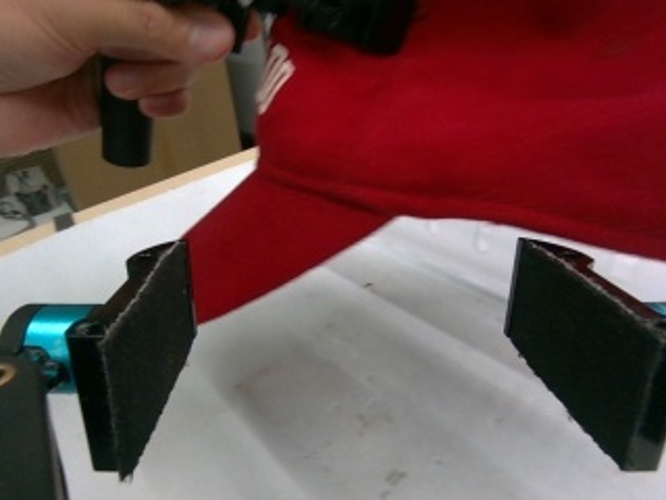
For this image, determine the depth of the spot at pixel (311, 332).
Answer:
28.9 cm
For this image, determine the depth of the spot at pixel (496, 465).
Answer:
20.4 cm
For this image, determine the depth of the spot at pixel (436, 313).
Answer:
29.5 cm
For this image, determine the depth of the spot at pixel (65, 313).
Answer:
7.3 cm
For this image, determine the depth of the spot at pixel (17, 86).
Answer:
16.5 cm
For this image, determine the depth of the spot at pixel (573, 301).
Answer:
8.8 cm
Work out how far the spot at pixel (177, 384) is from the camera's viewpoint.
Answer:
26.0 cm
So how far is the spot at pixel (17, 86) from the spot at pixel (573, 301)?
Answer:
19.7 cm
